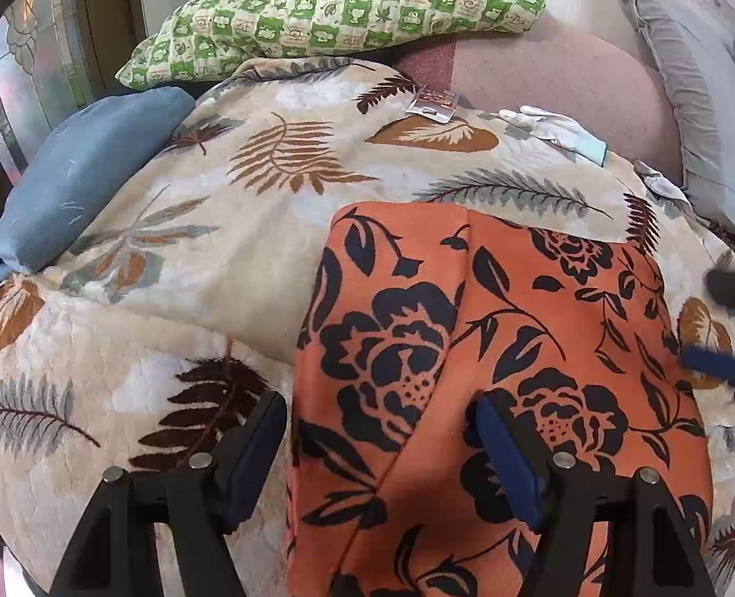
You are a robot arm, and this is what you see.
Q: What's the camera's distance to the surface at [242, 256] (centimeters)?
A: 21.7
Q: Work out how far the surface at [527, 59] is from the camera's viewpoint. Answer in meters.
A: 0.348
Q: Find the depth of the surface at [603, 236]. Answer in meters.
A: 0.259
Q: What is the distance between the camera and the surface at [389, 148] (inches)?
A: 12.3
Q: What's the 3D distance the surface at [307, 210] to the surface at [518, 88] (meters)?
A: 0.398
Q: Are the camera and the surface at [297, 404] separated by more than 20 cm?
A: no
